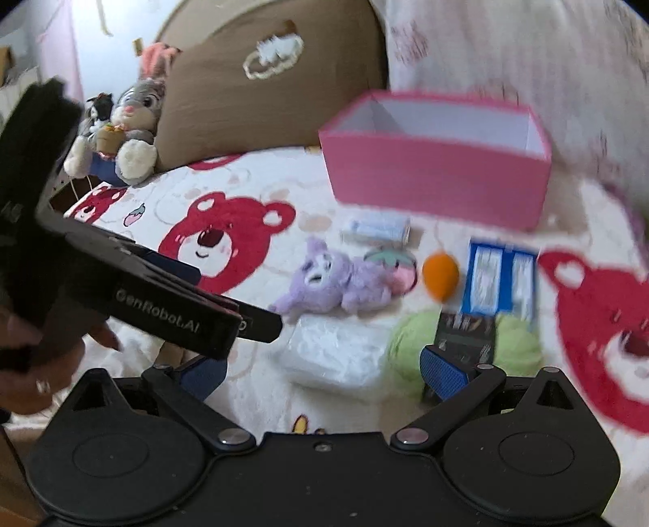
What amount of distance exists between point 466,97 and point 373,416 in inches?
18.58

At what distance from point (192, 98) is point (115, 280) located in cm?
70.9

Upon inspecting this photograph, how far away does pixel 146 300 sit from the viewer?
105 mm

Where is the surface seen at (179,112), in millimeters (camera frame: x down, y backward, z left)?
(-427, -615, 361)

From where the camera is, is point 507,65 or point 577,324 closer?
point 577,324

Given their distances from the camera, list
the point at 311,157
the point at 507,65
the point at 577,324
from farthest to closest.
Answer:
the point at 311,157 → the point at 507,65 → the point at 577,324

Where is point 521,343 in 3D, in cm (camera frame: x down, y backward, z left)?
(4.1, -16.6, -13.2)

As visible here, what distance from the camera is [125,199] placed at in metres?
0.658

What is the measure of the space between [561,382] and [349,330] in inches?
8.06

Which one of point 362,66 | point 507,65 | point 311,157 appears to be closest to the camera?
point 507,65

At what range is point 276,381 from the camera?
0.857 feet

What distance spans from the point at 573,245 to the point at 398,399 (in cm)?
29.2

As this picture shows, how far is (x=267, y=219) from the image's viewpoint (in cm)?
44.2

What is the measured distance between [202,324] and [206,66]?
28.91 inches

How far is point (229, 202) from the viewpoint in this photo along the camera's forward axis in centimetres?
50.4

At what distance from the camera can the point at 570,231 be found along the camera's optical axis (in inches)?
11.45

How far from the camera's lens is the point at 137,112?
0.650m

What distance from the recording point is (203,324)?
0.119 m

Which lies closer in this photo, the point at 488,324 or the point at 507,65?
the point at 488,324

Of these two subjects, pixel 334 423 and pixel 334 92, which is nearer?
pixel 334 423

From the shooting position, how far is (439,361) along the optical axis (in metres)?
0.113

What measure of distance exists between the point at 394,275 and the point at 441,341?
0.431 ft

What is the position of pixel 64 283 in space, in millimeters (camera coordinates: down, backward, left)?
(1, -86, 101)
